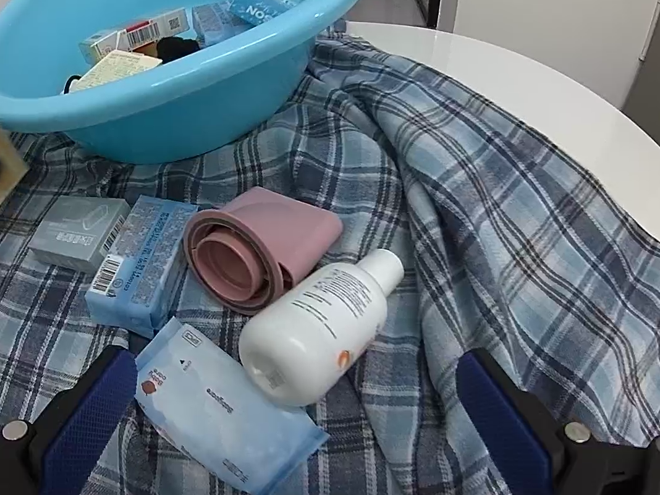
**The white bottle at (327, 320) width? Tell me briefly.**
Looks like 0.037 m.

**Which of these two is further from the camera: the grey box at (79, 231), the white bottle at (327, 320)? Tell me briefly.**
The grey box.

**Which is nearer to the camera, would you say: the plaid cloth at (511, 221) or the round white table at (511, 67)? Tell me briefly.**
The plaid cloth, by the look of it.

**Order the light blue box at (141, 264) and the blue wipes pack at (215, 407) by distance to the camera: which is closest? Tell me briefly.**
The blue wipes pack is nearer.

